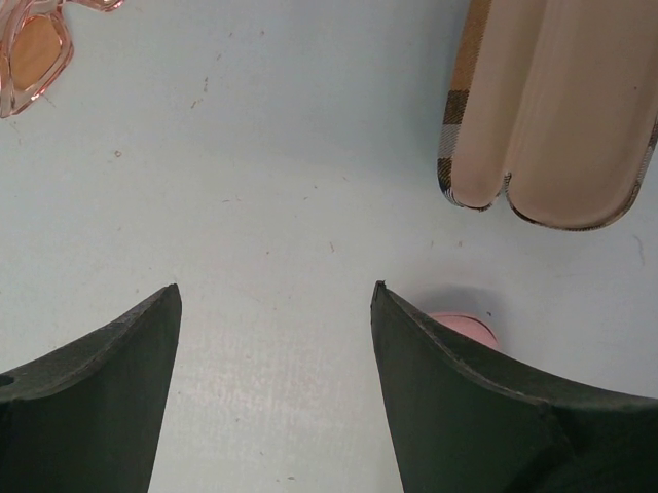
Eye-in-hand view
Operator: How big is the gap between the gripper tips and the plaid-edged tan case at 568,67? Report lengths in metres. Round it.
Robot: Distance is 0.21 m.
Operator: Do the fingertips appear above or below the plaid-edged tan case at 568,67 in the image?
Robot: The fingertips appear below the plaid-edged tan case at 568,67 in the image.
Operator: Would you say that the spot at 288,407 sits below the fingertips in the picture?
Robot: Yes.
